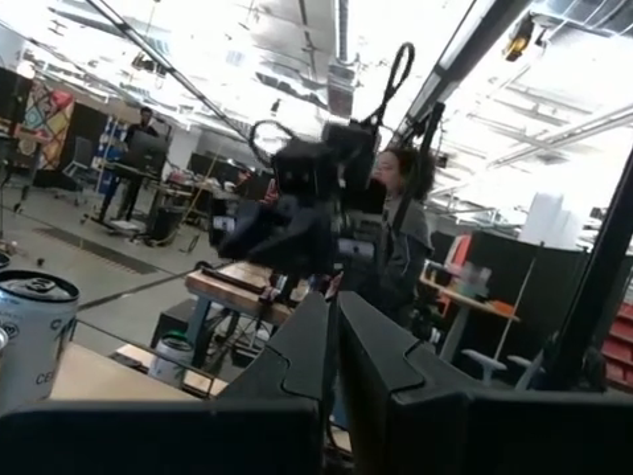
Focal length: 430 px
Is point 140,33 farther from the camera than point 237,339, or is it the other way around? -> point 140,33
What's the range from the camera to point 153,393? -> 50 centimeters
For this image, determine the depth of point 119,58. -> 498 centimeters
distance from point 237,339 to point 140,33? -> 396 centimeters
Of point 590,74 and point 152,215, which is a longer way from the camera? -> point 152,215
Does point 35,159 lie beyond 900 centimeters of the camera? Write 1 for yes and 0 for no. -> 0
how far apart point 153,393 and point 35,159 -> 546 centimeters
